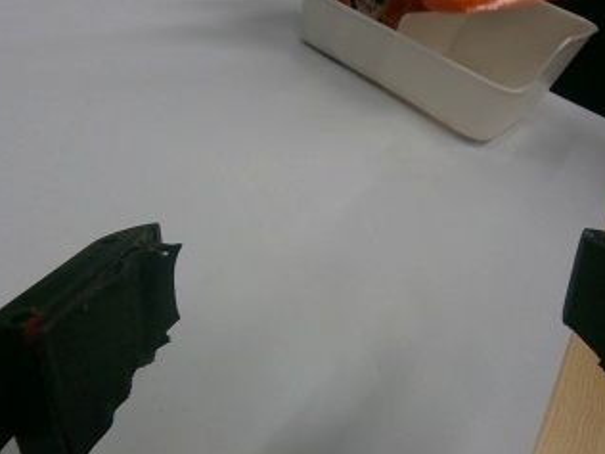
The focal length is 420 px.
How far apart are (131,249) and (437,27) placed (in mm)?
381

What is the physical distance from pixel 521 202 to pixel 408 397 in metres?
0.191

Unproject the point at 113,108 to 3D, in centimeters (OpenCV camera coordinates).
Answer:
(-11.6, -7.3, 26.3)

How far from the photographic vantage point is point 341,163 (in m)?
0.274

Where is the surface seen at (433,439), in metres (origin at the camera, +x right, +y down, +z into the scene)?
(0.051, 0.082, 0.156)

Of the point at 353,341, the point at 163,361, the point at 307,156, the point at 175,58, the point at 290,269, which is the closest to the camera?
the point at 163,361

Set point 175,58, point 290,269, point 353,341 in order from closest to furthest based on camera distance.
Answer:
point 353,341 < point 290,269 < point 175,58

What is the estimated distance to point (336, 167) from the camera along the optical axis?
269 millimetres

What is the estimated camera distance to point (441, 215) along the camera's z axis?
0.845 ft

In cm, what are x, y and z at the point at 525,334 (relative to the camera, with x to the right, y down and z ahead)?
(11.4, 5.5, 20.4)

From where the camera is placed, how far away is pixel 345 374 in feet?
0.552

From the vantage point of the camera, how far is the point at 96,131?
244 millimetres

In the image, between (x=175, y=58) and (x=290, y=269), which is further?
(x=175, y=58)

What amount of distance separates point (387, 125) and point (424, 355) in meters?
0.198

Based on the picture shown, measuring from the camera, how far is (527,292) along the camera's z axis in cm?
22.6

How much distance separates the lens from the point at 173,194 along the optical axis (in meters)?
0.221

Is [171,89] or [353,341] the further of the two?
[171,89]

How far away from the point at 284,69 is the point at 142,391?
11.12 inches

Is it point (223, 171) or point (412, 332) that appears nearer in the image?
point (412, 332)

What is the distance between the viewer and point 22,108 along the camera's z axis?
9.62 inches

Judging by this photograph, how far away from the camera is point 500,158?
0.330 metres

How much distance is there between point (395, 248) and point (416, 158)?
3.96 inches

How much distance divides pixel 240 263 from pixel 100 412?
0.424ft
